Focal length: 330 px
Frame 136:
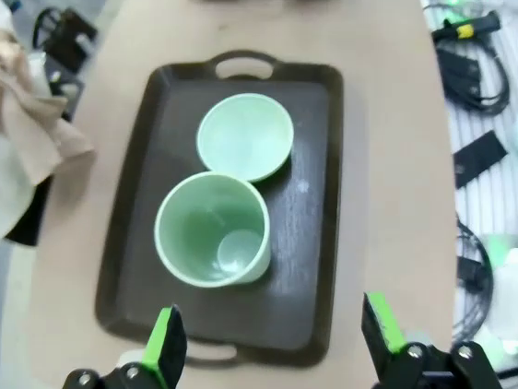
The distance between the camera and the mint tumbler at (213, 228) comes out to 36.0 cm.
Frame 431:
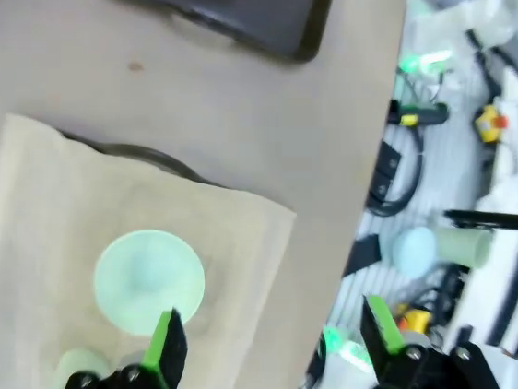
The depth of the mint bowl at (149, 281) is 34.5 cm.
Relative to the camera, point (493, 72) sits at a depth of 83.6 cm.
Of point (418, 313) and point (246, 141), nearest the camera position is point (246, 141).
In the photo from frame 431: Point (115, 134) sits 34.7 cm from the camera.
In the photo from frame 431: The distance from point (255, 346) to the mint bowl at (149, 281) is 18.2 cm.
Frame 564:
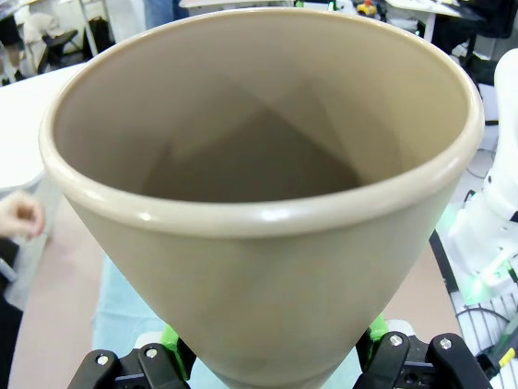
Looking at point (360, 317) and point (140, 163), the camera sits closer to point (360, 317).
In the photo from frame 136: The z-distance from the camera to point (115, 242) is 40.5 cm.
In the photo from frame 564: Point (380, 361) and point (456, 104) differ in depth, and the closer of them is point (456, 104).
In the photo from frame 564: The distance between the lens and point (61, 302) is 40.4 cm.
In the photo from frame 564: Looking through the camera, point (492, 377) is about 38.8 cm away.
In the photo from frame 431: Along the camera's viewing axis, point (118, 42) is 33.9 cm out.
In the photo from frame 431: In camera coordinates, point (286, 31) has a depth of 41.2 cm.
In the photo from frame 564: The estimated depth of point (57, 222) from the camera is 51.1 cm.
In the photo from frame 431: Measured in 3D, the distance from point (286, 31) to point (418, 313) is 63.4 cm.
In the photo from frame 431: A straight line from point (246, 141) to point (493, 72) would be 93.9 cm long.
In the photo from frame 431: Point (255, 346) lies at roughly 42.9 cm from the camera.
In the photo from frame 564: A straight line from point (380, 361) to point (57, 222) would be 57.4 cm long.
